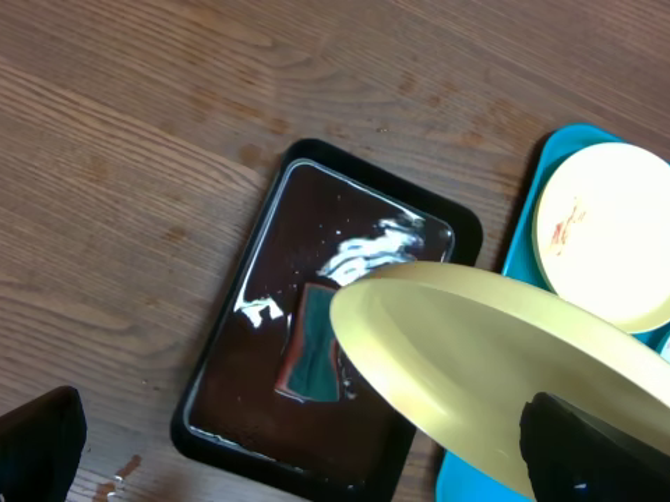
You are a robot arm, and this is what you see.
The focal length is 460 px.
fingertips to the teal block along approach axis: 246 millimetres
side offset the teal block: 5 millimetres right
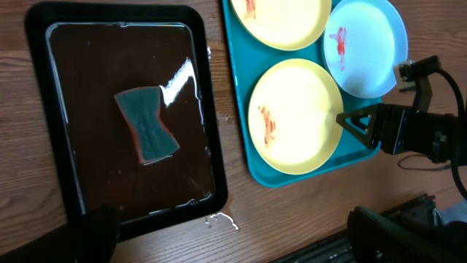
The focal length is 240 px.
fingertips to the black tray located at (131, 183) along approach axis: 180 millimetres
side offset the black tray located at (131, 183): 135 millimetres left
